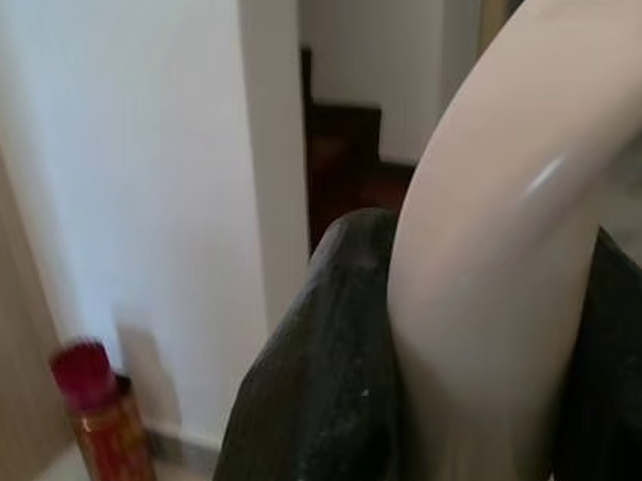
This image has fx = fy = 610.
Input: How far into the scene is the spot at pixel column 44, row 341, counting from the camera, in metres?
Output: Somewhere near 1.069 m.
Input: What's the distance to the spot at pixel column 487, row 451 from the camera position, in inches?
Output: Looks like 2.6 in.
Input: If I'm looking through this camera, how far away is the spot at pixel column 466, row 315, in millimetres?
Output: Maybe 57 mm.
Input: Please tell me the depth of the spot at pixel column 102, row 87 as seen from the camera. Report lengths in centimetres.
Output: The depth is 82.2 cm.
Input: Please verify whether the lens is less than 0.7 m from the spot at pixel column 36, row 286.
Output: nope
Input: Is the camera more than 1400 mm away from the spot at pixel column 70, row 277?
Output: nope
